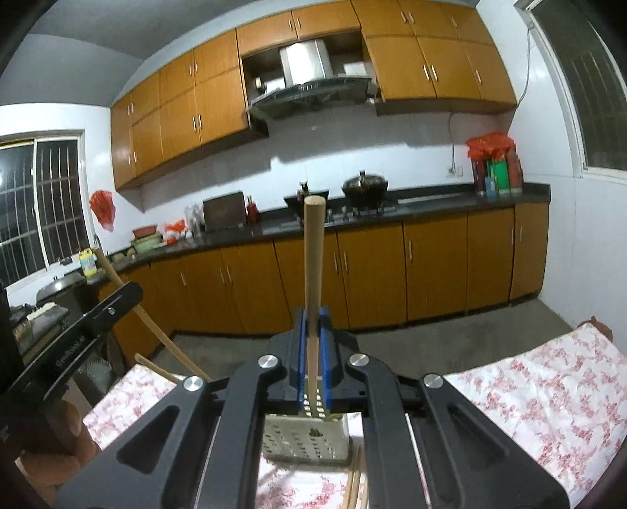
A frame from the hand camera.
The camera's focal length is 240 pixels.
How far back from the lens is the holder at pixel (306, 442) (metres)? It's about 0.220m away.
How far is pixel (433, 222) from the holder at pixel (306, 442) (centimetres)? About 128.8cm, straight-line.
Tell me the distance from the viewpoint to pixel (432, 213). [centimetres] It's roughly 121.6cm from the lens.
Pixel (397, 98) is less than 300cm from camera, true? Yes.
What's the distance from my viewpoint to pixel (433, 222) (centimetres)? Close to 122.8cm.
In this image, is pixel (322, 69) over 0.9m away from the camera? Yes.
